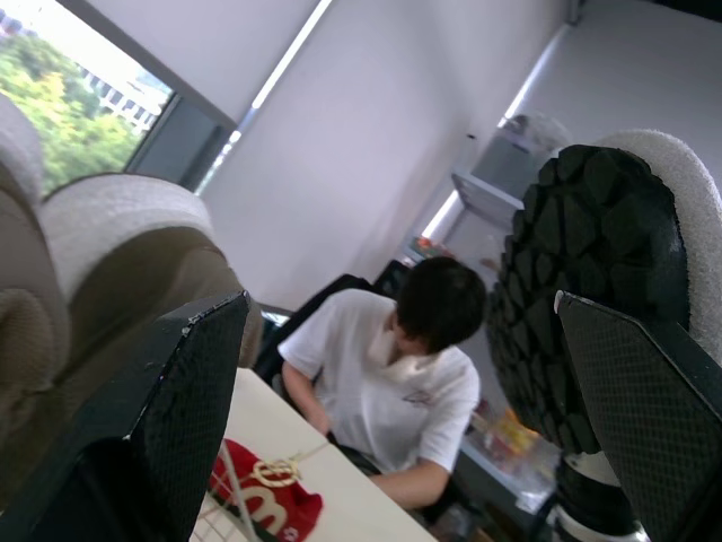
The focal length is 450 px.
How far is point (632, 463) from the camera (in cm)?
7.6
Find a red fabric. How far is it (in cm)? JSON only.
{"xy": [301, 505], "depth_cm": 48.2}
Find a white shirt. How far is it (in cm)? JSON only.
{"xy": [402, 412], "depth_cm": 109.3}
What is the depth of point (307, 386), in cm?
112.1
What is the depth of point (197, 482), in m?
0.07
